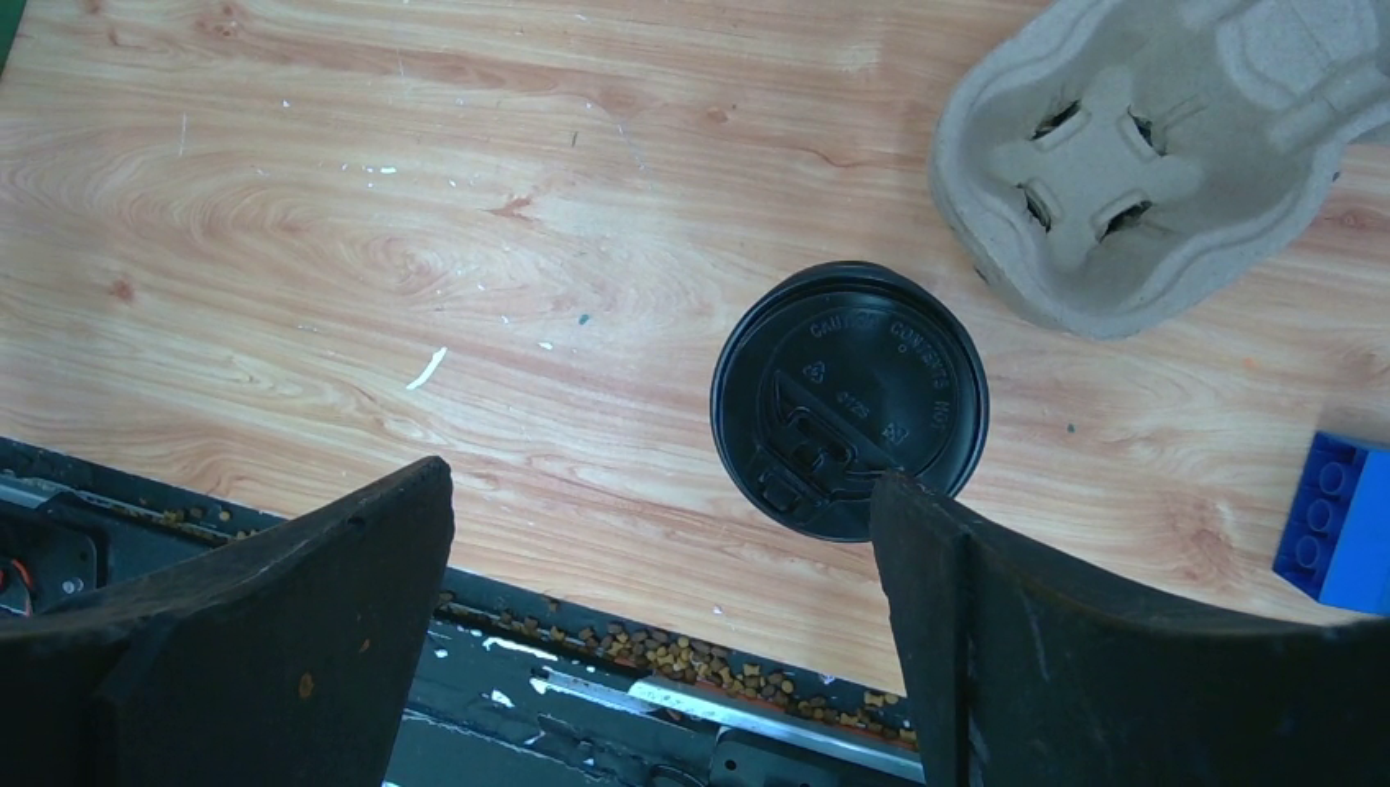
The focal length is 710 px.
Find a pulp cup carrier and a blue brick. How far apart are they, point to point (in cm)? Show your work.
Pulp cup carrier: at (1148, 150), depth ≈ 25.6 cm
Blue brick: at (1336, 517), depth ≈ 27.5 cm
Gap across the image ≈ 16.3 cm
Depth gap = 27.5 - 25.6 = 1.9 cm
Total distance = sqrt(gap across the image^2 + depth gap^2) = sqrt(16.3^2 + 1.9^2) = 16.4 cm
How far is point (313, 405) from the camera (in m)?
0.40
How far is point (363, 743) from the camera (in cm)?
10.8
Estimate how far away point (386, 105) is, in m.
0.36
